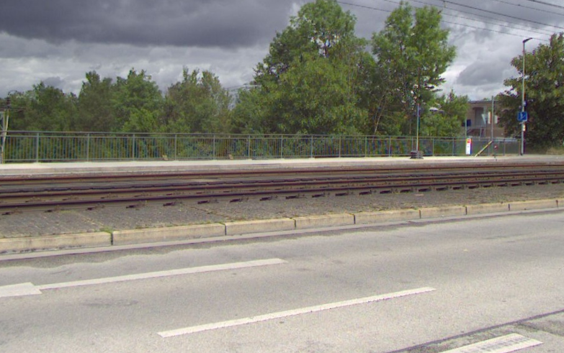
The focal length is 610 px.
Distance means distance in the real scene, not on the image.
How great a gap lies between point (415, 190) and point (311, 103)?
2392 centimetres

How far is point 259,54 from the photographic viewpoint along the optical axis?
51048mm

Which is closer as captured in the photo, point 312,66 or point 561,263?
point 561,263

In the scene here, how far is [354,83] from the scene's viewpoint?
43.2 m

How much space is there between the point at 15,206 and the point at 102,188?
2654mm

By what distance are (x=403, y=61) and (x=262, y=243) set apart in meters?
33.6

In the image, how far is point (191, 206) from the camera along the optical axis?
10.6 meters

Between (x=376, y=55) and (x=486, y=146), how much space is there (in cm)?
1165

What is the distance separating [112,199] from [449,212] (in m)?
6.53

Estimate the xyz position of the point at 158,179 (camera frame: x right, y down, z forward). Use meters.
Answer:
(-2.93, 0.07, 14.31)

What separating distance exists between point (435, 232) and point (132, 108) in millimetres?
45454

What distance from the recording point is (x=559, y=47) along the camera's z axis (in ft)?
169

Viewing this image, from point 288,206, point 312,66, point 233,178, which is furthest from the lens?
point 312,66

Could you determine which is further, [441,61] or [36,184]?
[441,61]

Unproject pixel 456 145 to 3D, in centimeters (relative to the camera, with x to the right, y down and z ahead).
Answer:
(1284, -227, 4682)

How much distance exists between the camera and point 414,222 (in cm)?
1079

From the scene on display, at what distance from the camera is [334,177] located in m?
16.7

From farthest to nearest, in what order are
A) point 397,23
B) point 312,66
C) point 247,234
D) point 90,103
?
point 90,103 > point 397,23 > point 312,66 > point 247,234

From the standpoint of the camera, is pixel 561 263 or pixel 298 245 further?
pixel 298 245

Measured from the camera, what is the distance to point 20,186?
481 inches

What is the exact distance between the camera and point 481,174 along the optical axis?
2073 centimetres

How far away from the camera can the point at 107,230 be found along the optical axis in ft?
27.0

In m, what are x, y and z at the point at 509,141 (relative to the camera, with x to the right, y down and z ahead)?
(19.34, -2.94, 54.22)
